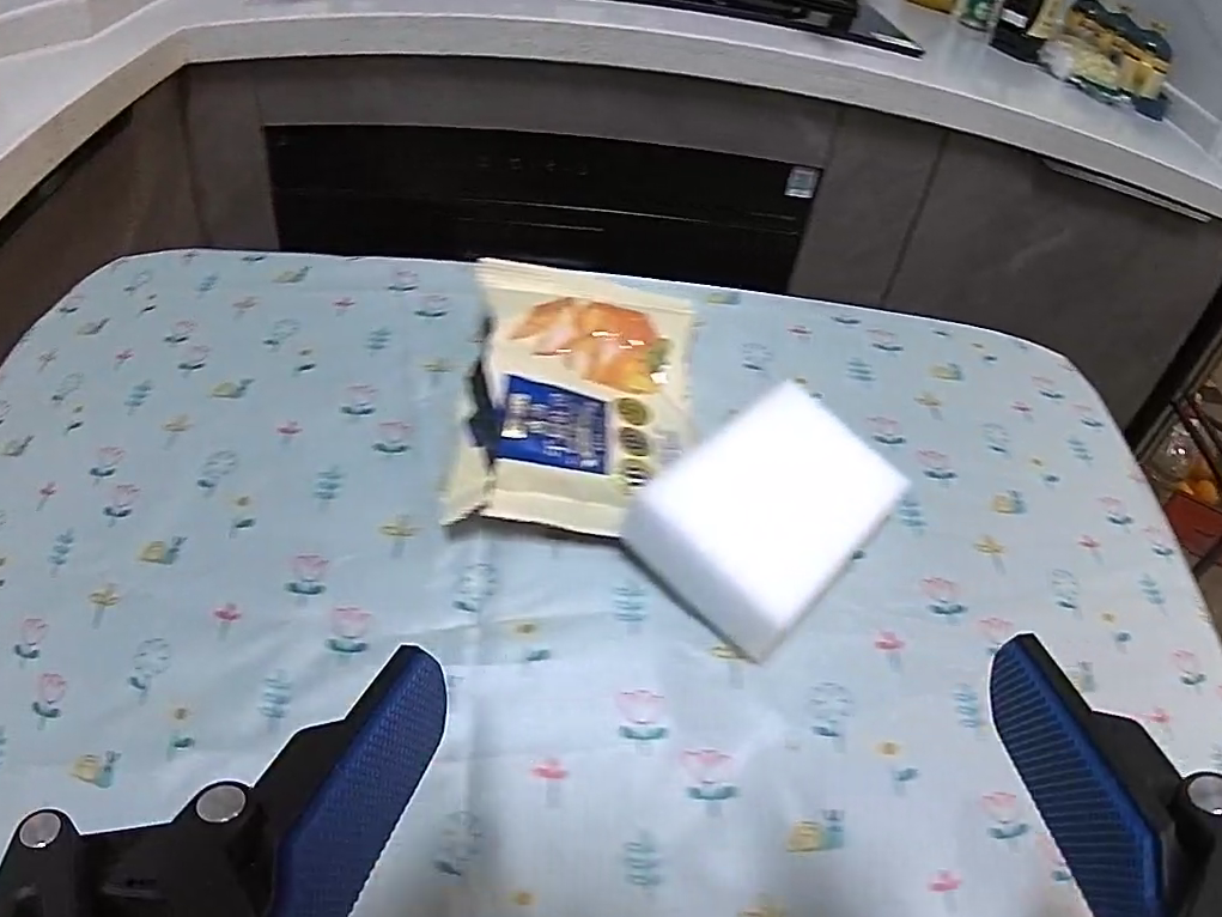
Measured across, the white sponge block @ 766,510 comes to 6.9 cm.
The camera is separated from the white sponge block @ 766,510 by 26.3 cm.
